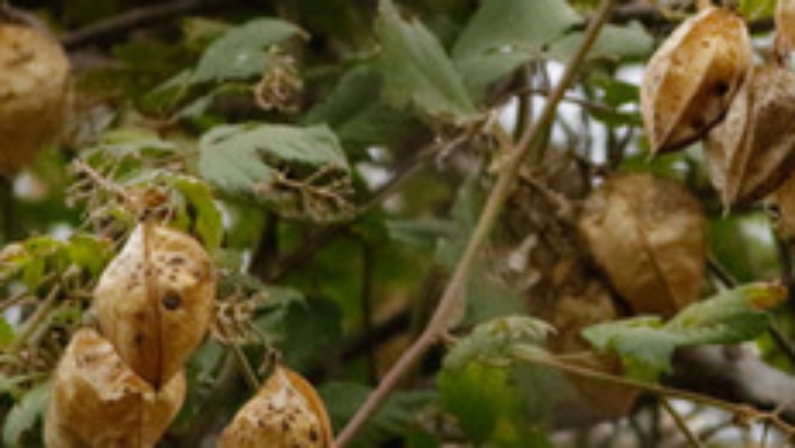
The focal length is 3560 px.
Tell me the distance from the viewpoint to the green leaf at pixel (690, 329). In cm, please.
Its depth is about 76.3 centimeters.
